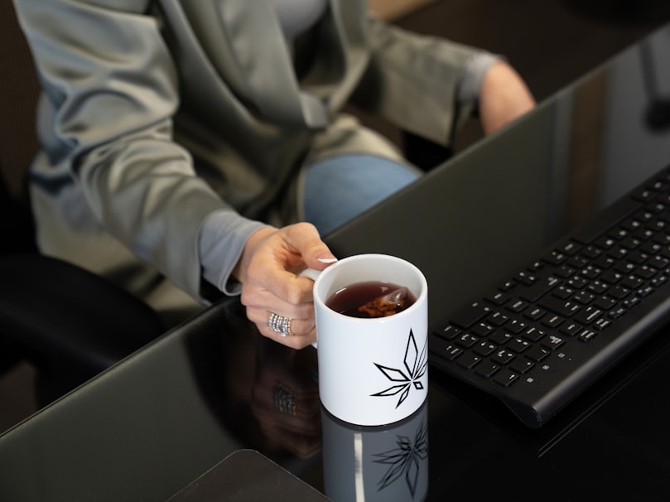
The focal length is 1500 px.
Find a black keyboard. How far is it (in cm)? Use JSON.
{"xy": [608, 288], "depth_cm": 121.6}
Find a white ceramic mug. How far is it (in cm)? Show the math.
Position in the image: (371, 345)
Endpoints: (366, 254), (376, 425)
Span in the image = √((376 - 366)² + (425 - 254)²) = 171 px
Real span ≈ 12.4 cm
Distance = focal length · real span / span in the image = 1500 · 12.4 / 171 = 108.8 cm
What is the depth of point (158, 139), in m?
1.428
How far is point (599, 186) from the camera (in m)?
1.398
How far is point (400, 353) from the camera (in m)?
1.072
